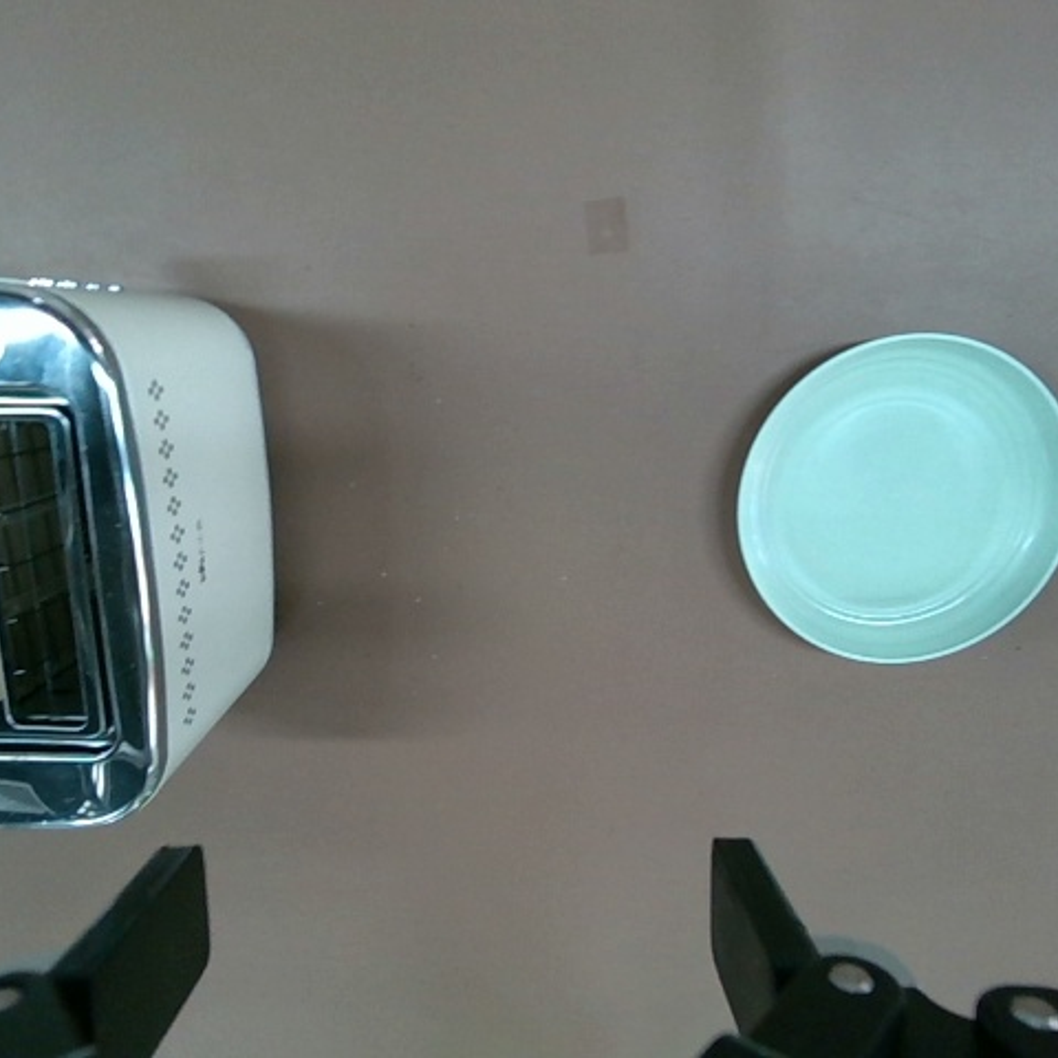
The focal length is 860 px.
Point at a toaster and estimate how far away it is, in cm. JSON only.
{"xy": [78, 419], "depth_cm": 34.8}
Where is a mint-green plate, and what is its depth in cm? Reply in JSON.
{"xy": [911, 494], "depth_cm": 51.6}
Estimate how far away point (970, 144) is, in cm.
47.4
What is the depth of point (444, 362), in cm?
51.5
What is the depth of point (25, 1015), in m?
0.10
